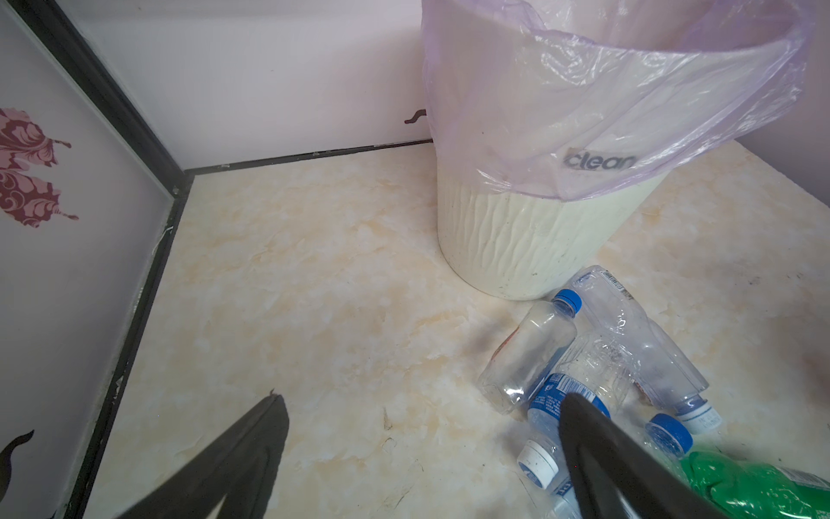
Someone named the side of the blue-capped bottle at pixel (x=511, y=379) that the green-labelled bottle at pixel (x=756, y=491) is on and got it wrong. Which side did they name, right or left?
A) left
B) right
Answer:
A)
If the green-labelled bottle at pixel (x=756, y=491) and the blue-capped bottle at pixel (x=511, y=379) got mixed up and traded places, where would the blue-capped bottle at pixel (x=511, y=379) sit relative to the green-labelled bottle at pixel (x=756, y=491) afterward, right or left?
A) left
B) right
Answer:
B)
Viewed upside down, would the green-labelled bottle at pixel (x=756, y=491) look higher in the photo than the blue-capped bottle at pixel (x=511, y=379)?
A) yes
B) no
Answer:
A)
